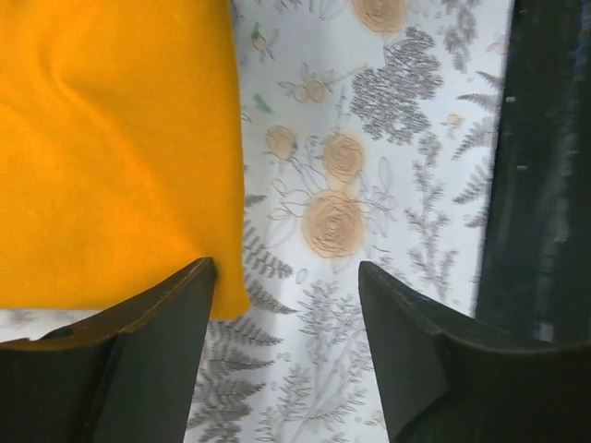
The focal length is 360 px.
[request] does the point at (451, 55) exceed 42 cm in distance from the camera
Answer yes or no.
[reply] no
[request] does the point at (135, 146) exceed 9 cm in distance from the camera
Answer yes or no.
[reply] yes
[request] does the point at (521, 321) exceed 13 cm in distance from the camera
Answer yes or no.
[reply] yes
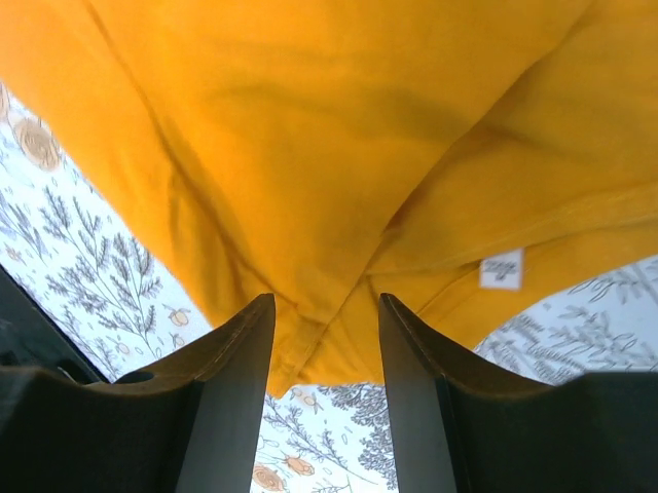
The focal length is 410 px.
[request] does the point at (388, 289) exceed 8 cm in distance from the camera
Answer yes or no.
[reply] yes
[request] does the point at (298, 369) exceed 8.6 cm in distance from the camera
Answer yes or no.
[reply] yes
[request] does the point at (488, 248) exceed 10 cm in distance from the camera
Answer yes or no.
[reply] yes
